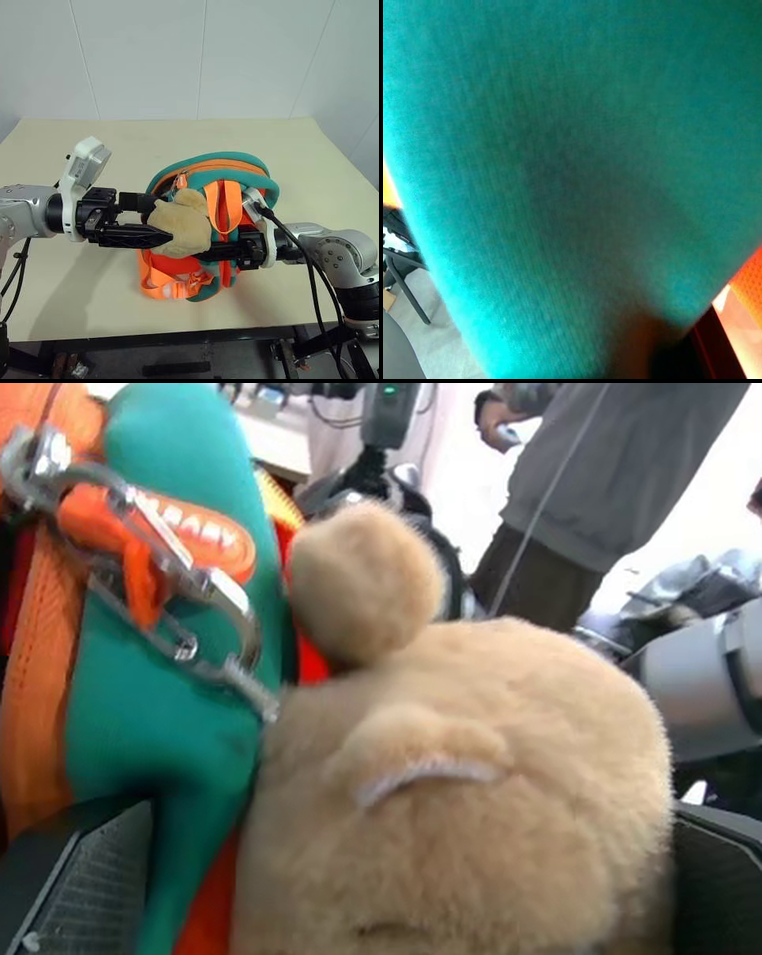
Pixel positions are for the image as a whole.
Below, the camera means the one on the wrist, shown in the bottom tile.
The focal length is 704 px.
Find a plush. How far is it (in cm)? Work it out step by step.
Location: (463, 860)
Opposite edges: (257, 782), (669, 854)
Size in pixels = √((669 − 257)² + (854 − 782)²) = 418 px
True size ≈ 5.4 cm
Depth = focal length × true size ÷ size in pixels = 704 × 5.4 ÷ 418 = 9.1 cm
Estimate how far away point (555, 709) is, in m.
0.092
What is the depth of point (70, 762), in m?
0.091
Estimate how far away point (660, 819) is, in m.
0.088
